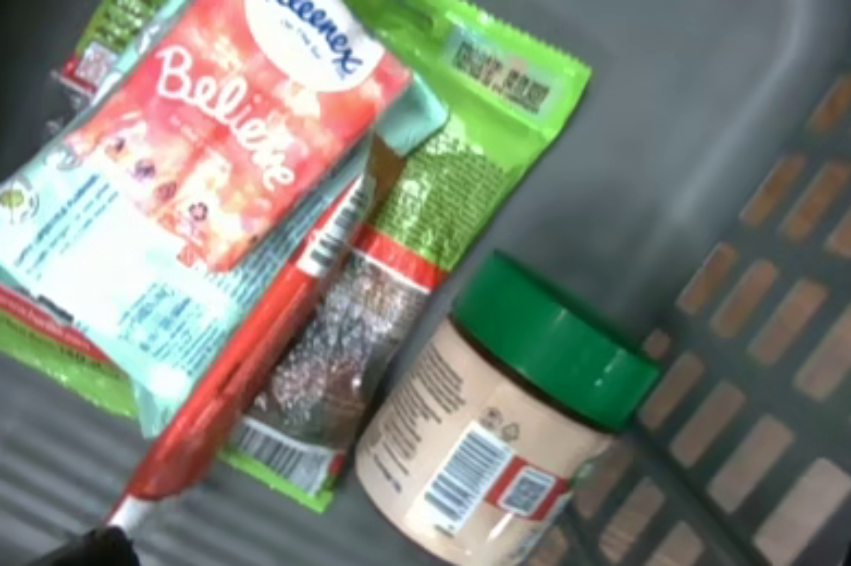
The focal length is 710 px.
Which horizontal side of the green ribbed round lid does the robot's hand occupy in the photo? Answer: Left.
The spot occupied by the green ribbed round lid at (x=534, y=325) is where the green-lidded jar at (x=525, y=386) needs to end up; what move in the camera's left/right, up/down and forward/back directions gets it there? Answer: 0.1 inches to the right, then 0.7 inches up, then 0.1 inches back.
